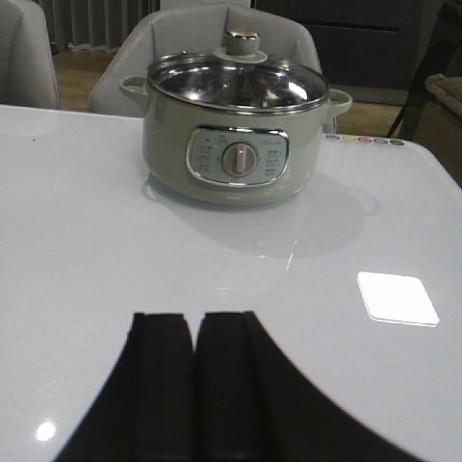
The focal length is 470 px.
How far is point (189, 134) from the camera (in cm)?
55.0
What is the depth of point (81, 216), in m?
0.579
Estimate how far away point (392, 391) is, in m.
0.395
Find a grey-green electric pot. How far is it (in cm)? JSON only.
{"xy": [234, 122], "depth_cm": 53.0}
